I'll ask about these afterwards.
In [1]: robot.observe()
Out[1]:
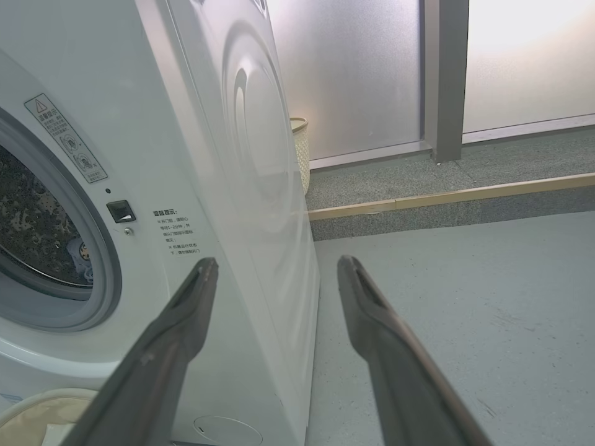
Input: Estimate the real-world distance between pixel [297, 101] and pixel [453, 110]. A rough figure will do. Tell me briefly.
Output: About 53 centimetres apart.
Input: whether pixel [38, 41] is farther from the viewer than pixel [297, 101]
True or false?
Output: False.
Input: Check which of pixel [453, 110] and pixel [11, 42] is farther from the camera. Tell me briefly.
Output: That would be pixel [453, 110].
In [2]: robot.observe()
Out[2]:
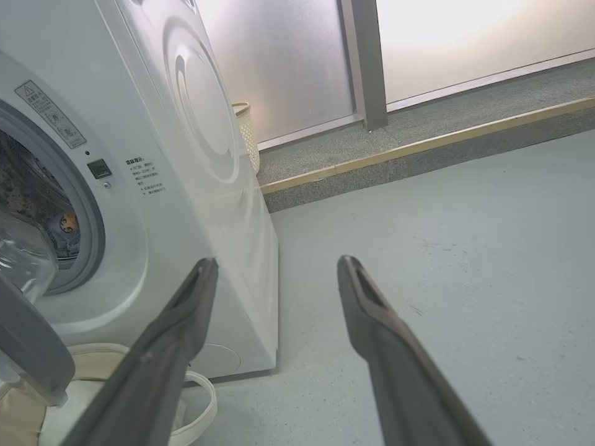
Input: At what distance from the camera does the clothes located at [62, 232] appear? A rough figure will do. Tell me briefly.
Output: It's 52 centimetres away.
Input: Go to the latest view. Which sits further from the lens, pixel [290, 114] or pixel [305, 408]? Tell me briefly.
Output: It's pixel [290, 114].
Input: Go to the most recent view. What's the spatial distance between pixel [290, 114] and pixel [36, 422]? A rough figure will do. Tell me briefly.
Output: Approximately 123 centimetres.
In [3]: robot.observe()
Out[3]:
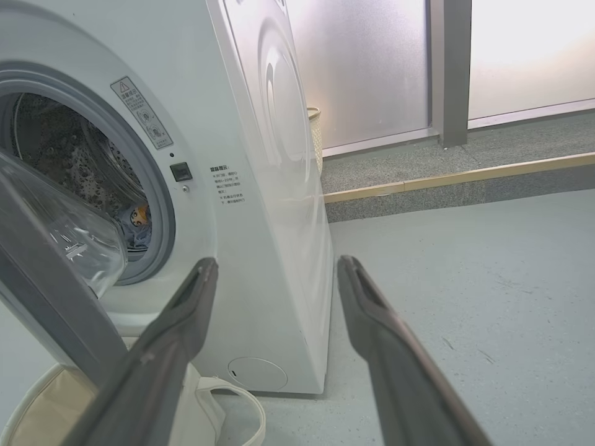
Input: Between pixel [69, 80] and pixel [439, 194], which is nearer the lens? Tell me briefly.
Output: Should be pixel [69, 80].
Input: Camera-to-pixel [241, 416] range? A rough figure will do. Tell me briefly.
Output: It's roughly 58 centimetres from the lens.
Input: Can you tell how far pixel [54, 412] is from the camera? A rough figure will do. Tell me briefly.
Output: About 50 centimetres from the camera.
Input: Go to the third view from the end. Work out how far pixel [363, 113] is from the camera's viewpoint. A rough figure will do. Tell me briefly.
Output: It's about 115 centimetres away.
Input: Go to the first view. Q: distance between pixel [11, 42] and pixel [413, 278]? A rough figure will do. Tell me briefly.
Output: Just about 86 centimetres.
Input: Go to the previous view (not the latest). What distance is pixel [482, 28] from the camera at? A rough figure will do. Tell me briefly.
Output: 117 centimetres from the camera.
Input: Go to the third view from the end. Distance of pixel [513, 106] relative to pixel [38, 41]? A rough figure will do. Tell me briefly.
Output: About 133 centimetres.
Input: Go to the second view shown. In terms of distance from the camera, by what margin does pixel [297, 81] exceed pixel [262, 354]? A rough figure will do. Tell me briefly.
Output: by 66 centimetres
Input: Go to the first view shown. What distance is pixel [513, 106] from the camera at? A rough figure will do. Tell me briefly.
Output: Roughly 109 centimetres from the viewpoint.
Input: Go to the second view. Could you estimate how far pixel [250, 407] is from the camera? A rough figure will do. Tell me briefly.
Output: Roughly 57 centimetres from the viewpoint.
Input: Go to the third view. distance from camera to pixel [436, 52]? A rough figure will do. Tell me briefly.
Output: It's 105 centimetres away.
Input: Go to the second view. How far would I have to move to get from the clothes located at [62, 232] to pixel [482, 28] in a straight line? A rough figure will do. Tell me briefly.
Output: About 152 centimetres, straight-line.
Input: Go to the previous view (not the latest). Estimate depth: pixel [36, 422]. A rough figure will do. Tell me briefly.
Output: Estimated at 52 centimetres.
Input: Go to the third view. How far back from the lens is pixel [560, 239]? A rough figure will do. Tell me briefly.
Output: Approximately 81 centimetres.
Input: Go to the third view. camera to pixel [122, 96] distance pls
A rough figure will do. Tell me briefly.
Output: Approximately 33 centimetres.
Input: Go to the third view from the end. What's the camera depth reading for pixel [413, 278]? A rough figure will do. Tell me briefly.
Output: Pixel [413, 278] sits about 83 centimetres away.
